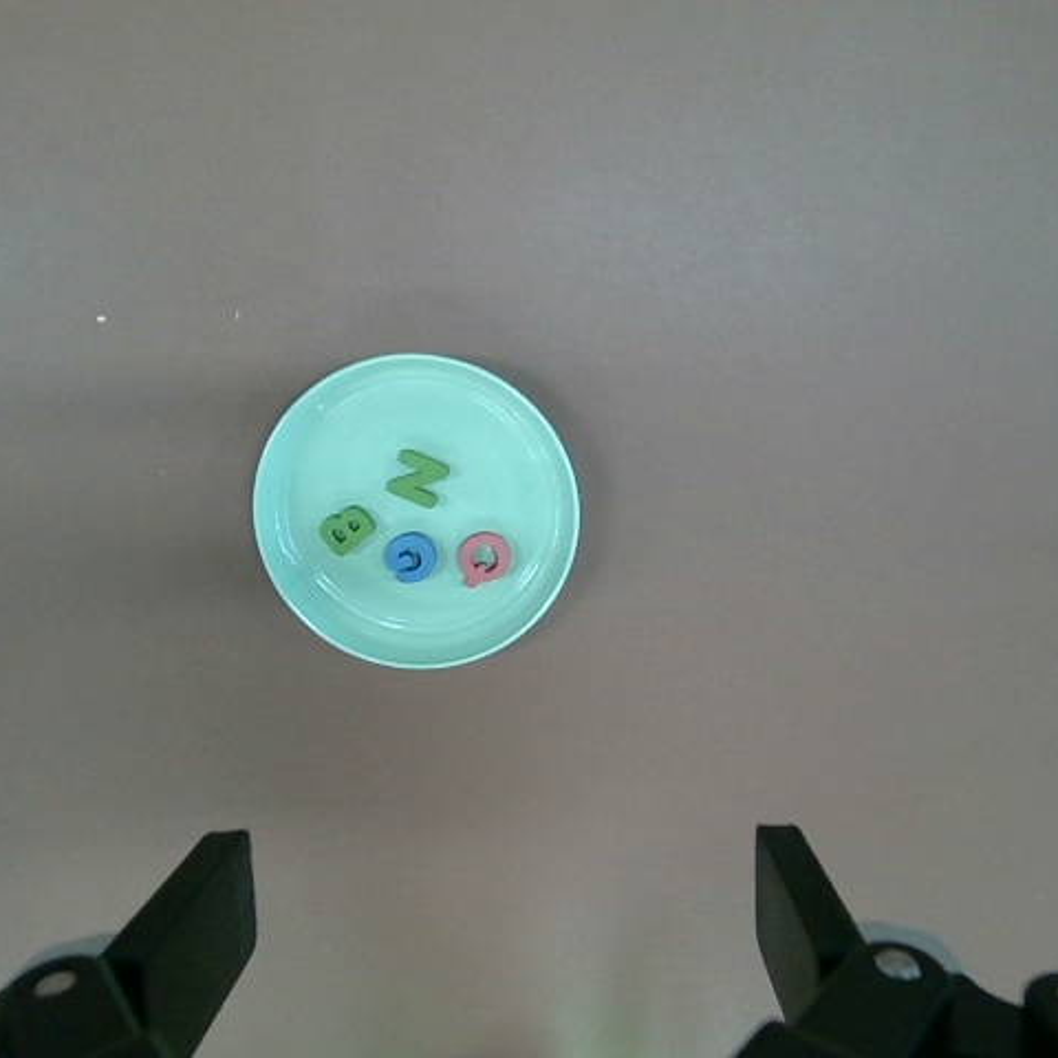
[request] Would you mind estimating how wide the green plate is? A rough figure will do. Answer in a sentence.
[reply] The green plate is roughly 8 inches across.
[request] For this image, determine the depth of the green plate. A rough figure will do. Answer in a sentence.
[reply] The green plate sits 21 inches from the camera.
